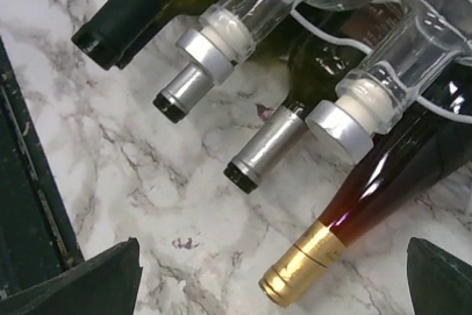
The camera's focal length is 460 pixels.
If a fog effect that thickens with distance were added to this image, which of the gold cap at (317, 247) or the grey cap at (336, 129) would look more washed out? the gold cap
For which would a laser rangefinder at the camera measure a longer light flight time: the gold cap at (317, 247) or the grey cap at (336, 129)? the gold cap
